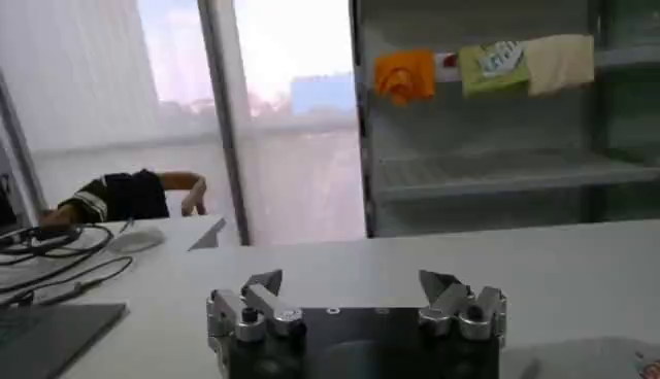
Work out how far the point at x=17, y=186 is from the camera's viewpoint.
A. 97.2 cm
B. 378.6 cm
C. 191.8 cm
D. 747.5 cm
C. 191.8 cm
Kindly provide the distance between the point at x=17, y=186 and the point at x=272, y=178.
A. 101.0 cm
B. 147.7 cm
B. 147.7 cm
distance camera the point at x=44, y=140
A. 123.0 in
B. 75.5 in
B. 75.5 in
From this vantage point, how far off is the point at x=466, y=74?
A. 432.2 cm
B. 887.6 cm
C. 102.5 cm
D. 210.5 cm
C. 102.5 cm
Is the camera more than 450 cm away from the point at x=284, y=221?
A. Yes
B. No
B. No
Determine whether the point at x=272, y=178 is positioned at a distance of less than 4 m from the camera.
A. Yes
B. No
A. Yes
